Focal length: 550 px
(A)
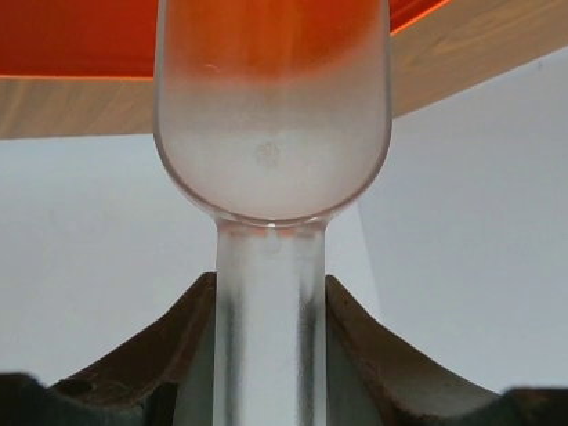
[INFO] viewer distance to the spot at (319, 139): 11.4 centimeters
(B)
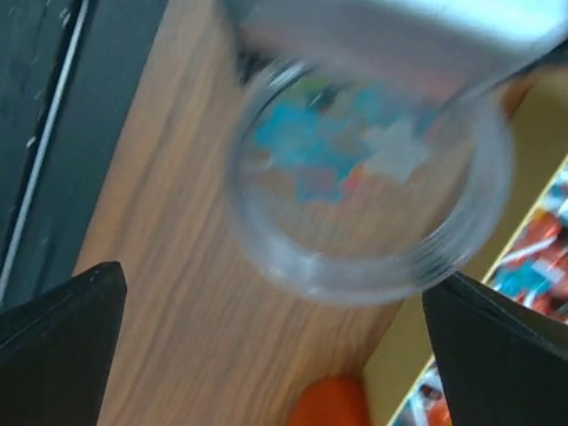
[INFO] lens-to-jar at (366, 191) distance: 25.5 centimeters
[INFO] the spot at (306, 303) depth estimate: 28.7 centimeters
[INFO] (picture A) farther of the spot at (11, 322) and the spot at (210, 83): The spot at (11, 322)
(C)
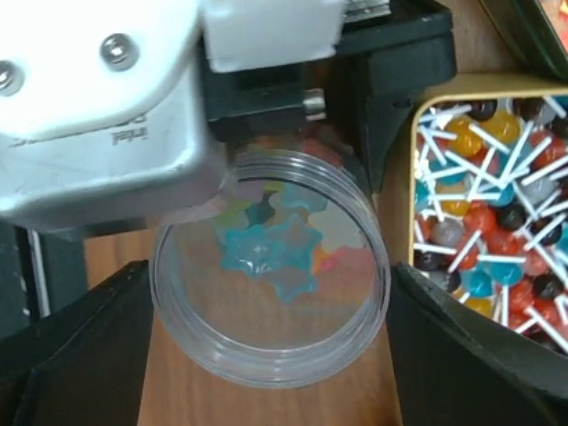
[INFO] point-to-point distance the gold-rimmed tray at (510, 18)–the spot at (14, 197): 18.6 centimeters
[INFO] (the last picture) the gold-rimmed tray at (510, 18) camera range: 20.2 centimeters
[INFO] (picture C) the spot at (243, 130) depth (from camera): 8.6 centimeters
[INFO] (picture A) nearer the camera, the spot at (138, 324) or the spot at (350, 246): The spot at (138, 324)
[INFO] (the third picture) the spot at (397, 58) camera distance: 13.1 centimeters
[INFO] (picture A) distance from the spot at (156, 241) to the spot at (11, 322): 15.4 centimeters
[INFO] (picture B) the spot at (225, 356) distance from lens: 30.4 centimeters
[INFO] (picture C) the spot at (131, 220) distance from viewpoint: 9.8 centimeters
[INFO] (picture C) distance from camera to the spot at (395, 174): 22.2 centimeters
